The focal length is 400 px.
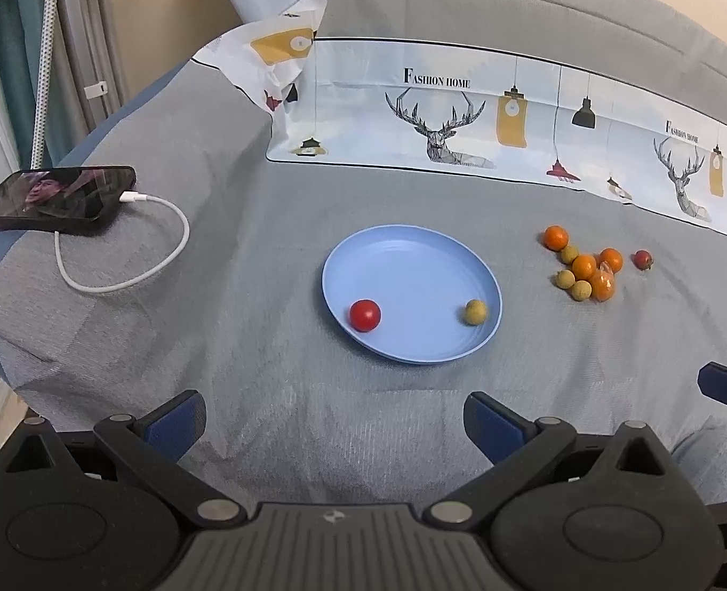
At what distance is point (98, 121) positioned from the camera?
662 mm

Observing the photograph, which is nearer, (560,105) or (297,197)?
(297,197)

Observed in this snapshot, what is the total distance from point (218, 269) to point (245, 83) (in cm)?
31.0

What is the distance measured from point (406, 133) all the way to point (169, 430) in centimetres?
70.0

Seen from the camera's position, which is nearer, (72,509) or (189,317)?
(72,509)

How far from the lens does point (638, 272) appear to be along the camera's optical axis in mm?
513

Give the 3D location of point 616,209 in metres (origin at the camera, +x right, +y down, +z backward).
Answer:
(0.474, -0.160, -0.619)

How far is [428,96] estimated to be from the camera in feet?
2.223

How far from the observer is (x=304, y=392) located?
1.142ft

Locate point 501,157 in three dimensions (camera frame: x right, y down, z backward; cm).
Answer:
(26.4, -26.0, -68.7)

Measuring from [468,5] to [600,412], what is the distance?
68.6cm

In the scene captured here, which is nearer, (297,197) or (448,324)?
(448,324)

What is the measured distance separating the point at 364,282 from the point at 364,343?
0.314 ft

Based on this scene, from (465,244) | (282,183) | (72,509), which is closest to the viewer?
(72,509)

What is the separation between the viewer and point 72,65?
560mm

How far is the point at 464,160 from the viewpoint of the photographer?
2.181ft

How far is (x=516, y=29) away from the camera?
58.3cm

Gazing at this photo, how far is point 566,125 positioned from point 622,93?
16.5 cm

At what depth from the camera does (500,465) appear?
76 millimetres

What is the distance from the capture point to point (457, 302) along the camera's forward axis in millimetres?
435

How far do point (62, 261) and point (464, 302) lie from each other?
1.284ft

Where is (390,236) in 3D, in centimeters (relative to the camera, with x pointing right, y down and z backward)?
(3.3, -7.3, -48.6)

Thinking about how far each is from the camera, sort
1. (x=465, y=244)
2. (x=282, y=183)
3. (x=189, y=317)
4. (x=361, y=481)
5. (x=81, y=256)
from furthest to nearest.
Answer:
1. (x=282, y=183)
2. (x=465, y=244)
3. (x=189, y=317)
4. (x=361, y=481)
5. (x=81, y=256)
